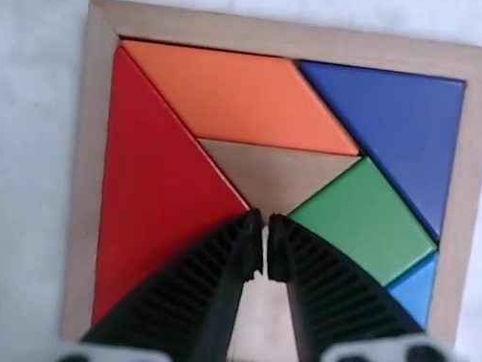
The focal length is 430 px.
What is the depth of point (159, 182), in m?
0.129
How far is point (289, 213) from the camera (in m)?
0.129
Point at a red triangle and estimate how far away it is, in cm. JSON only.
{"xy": [166, 192], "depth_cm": 12.9}
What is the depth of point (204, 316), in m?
0.088
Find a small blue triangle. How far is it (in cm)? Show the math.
Position in the image: (412, 289)
Opposite edges: (390, 283), (431, 290)
Apparent size = √((431 − 390)² + (290 − 283)²) = 42 px
True size ≈ 1.3 cm
Distance from the camera = focal length × true size / apparent size = 430 × 1.3 / 42 = 13.3 cm
